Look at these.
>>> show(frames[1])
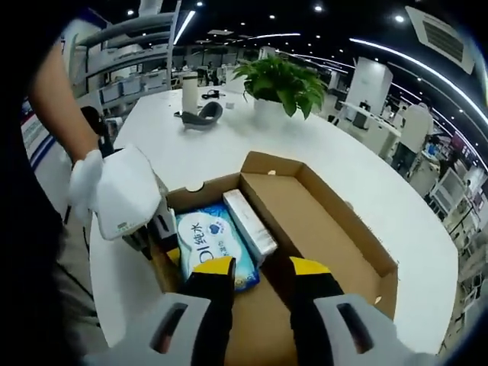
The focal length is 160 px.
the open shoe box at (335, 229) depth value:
25.5 centimetres.
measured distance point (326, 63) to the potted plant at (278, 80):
608.7 centimetres.
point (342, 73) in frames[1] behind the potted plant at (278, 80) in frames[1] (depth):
353.8 centimetres.
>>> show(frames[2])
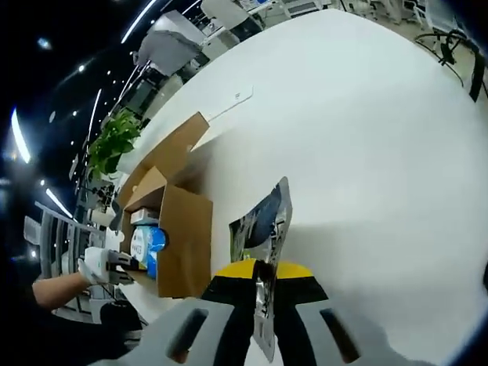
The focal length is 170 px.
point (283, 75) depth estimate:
29.9 centimetres.
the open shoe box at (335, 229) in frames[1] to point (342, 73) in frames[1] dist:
622.8 centimetres.
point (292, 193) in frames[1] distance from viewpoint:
28.3 centimetres.
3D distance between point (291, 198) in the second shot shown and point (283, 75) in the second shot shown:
27.7 centimetres.
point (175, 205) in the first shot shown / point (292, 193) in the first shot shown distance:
19.8 centimetres.
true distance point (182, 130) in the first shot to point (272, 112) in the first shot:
35.1 centimetres.
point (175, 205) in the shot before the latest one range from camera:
21.7 centimetres.
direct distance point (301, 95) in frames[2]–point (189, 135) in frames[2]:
20.2 centimetres.
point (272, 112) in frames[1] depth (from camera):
56.9 centimetres.
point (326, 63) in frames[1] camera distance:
420.6 centimetres.
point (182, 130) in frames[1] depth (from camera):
53.8 centimetres.
